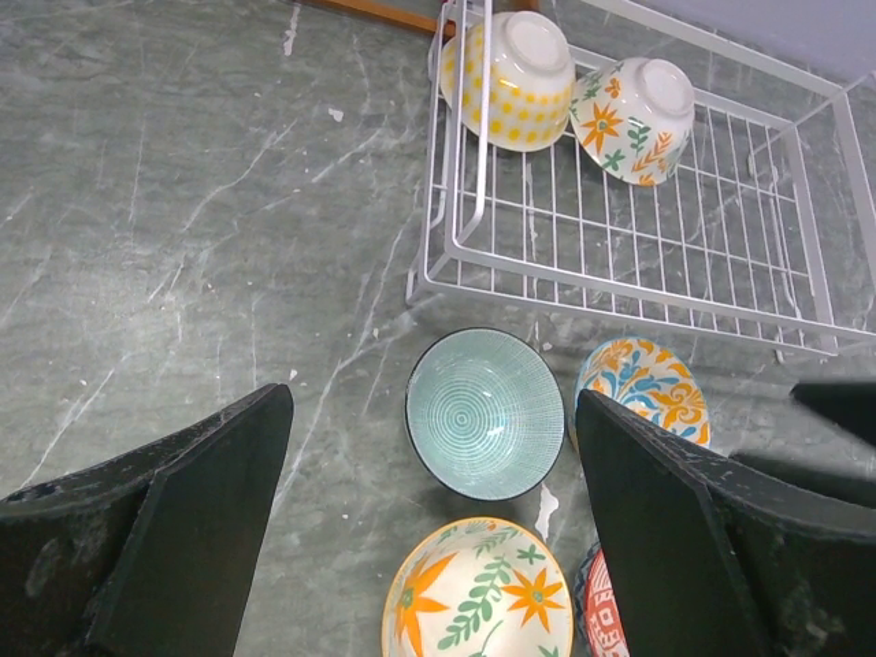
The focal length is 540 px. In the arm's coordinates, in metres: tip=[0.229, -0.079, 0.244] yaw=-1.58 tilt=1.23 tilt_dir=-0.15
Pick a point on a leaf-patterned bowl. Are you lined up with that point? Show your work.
Leaf-patterned bowl: pixel (634, 370)
Where the gripper would land, going straight down: (316, 467)
Offset right in the picture ≈ 0.244 m
Offset up in the picture ≈ 0.084 m
Picture right, in the arm's axes = (cos(yaw), sin(yaw)) = (cos(-1.58), sin(-1.58)) = (-0.009, -1.000)
Picture up, in the arm's axes = (-sin(yaw), cos(yaw)) = (1.000, -0.009)
Move = offset right × picture right + offset up × picture up = 0.244 × (-0.009, -1.000) + 0.084 × (1.000, -0.009) = (0.082, -0.245) m
Target = tip + move = (0.229, -0.079) + (0.082, -0.245) = (0.311, -0.324) m
Length of the move = √(0.082² + (-0.245)²) = 0.258 m
Lined up (within 0.02 m)? 0.258 ≥ 0.02, so no
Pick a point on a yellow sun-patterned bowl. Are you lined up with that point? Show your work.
Yellow sun-patterned bowl: pixel (530, 82)
Where the gripper would land, going straight down: (316, 467)
Offset right in the picture ≈ 0.120 m
Offset up in the picture ≈ 0.276 m
Picture right, in the arm's axes = (cos(yaw), sin(yaw)) = (cos(-1.58), sin(-1.58)) = (-0.009, -1.000)
Picture up, in the arm's axes = (-sin(yaw), cos(yaw)) = (1.000, -0.009)
Move = offset right × picture right + offset up × picture up = 0.120 × (-0.009, -1.000) + 0.276 × (1.000, -0.009) = (0.275, -0.122) m
Target = tip + move = (0.229, -0.079) + (0.275, -0.122) = (0.504, -0.201) m
Length of the move = √(0.275² + (-0.122)²) = 0.301 m
Lined up (within 0.02 m)? 0.301 ≥ 0.02, so no
